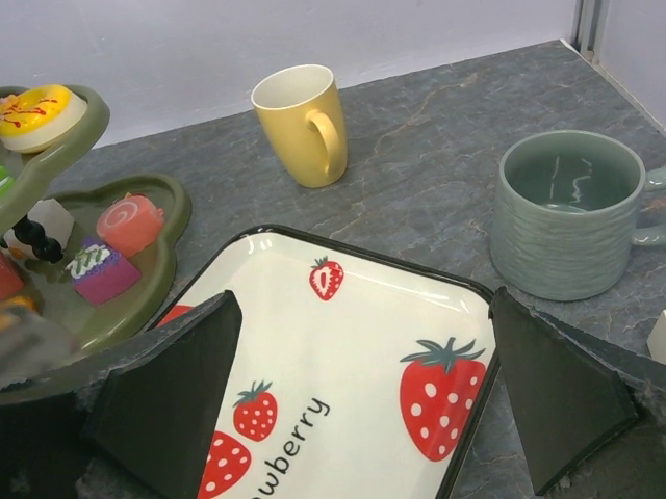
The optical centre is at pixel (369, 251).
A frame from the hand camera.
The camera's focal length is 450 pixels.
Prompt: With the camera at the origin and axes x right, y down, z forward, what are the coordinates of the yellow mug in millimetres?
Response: (-66, -162, 444)

